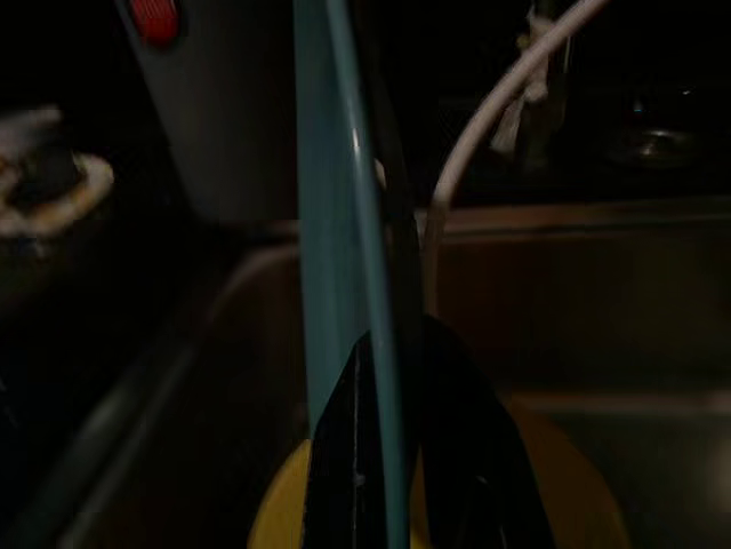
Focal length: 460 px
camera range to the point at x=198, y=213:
38 cm
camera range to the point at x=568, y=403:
41 cm
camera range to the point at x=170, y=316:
32 cm
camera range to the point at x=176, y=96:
32 cm
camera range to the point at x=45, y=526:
21 cm
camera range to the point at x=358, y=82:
7 cm
